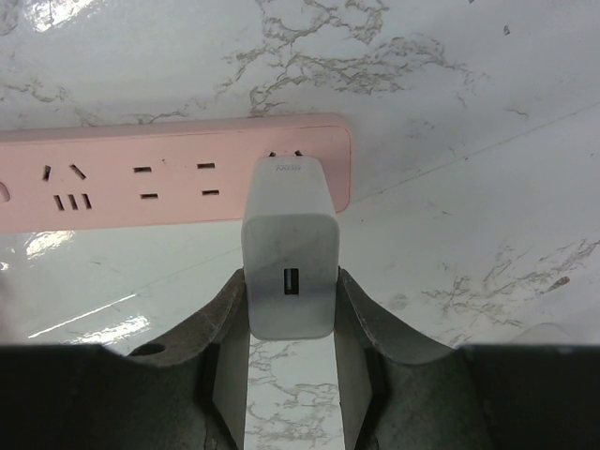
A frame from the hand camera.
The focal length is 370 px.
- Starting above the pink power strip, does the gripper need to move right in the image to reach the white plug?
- Yes
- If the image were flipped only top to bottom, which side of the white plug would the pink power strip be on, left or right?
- Left
